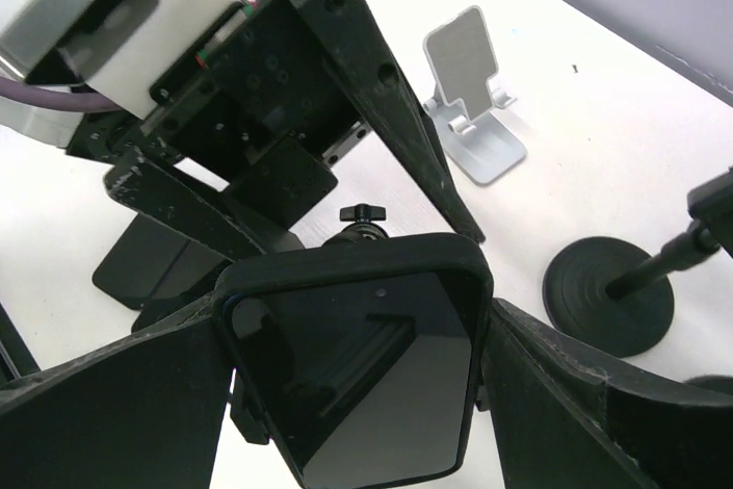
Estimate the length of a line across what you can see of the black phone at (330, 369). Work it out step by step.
Actual size ≈ 7.0 cm
Edge pixels: (241, 381), (479, 351)
Size in the image = √((479 - 241)² + (381 - 351)²) = 240 px
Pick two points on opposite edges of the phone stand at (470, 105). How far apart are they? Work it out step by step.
Actual size ≈ 15.7 cm
Edge pixels: (440, 27), (498, 177)
Size in the image = √((498 - 440)² + (177 - 27)²) = 161 px
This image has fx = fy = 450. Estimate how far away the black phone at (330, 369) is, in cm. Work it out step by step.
Depth = focal length × actual size / size in the image = 450 × 7.0 / 240 = 13.1 cm
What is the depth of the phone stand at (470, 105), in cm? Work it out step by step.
Depth = focal length × actual size / size in the image = 450 × 15.7 / 161 = 43.9 cm
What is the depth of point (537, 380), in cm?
9.9
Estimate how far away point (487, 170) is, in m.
0.459
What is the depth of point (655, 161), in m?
0.455
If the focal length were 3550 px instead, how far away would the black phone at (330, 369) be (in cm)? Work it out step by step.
Depth = focal length × actual size / size in the image = 3550 × 7.0 / 240 = 103.5 cm
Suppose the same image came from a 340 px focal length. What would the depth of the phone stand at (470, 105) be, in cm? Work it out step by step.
Depth = focal length × actual size / size in the image = 340 × 15.7 / 161 = 33.2 cm
